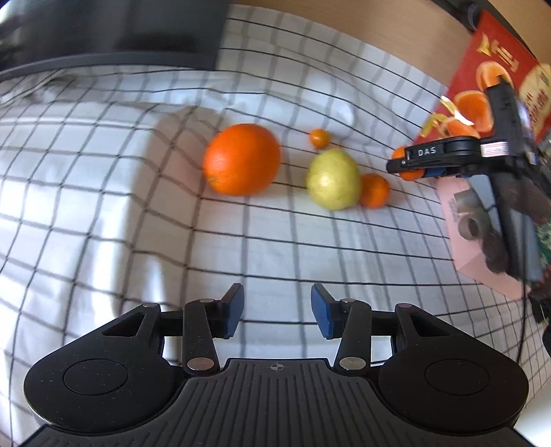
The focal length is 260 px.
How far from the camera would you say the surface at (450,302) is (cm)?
25.5 centimetres
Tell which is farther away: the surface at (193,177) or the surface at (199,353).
The surface at (193,177)
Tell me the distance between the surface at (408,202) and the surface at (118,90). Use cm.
47.1 centimetres
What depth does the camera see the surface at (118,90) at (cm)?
29.7 centimetres
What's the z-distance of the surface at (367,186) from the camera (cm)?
28.9 centimetres
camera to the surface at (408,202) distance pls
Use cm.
34.9 centimetres
